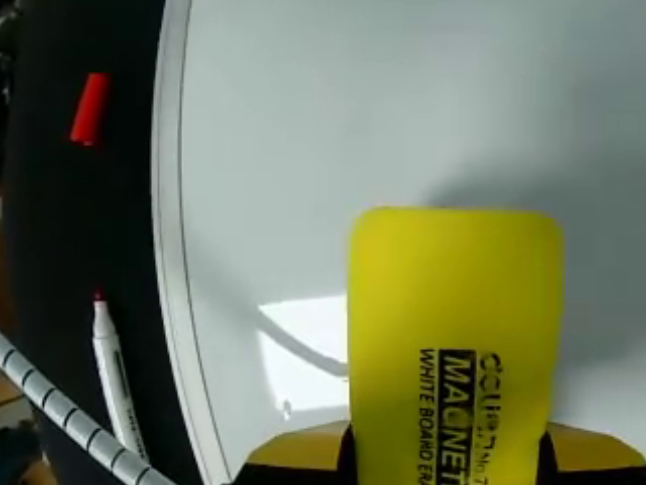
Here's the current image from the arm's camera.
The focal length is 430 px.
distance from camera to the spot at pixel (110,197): 20.5cm
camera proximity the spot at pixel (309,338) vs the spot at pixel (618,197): the spot at pixel (618,197)
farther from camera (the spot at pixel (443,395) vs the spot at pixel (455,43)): the spot at pixel (455,43)
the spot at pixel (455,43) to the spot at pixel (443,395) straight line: 13.0cm
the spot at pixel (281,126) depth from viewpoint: 16.9cm
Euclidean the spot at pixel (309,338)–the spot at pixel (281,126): 8.5cm
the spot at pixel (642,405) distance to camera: 12.4cm
